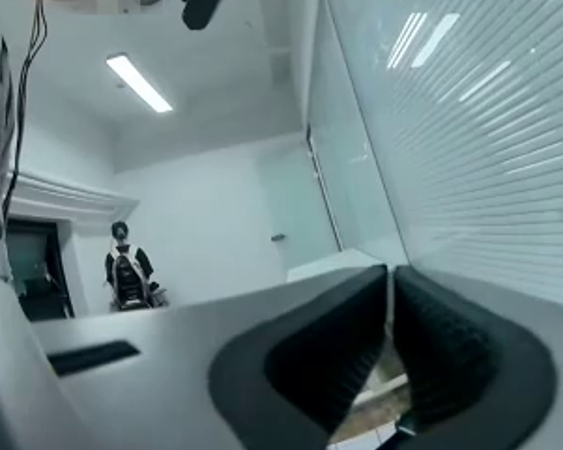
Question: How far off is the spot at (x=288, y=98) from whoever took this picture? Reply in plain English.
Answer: 14.5 feet from the camera.

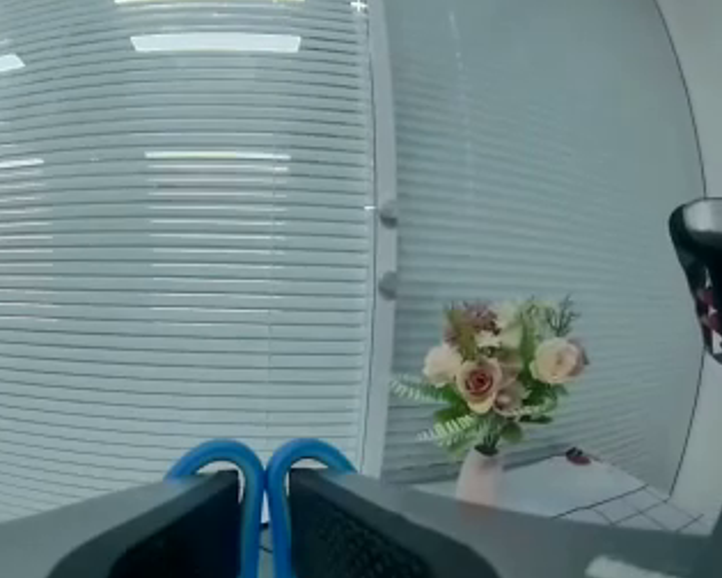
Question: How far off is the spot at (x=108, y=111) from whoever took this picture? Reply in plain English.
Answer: 1.3 feet from the camera.

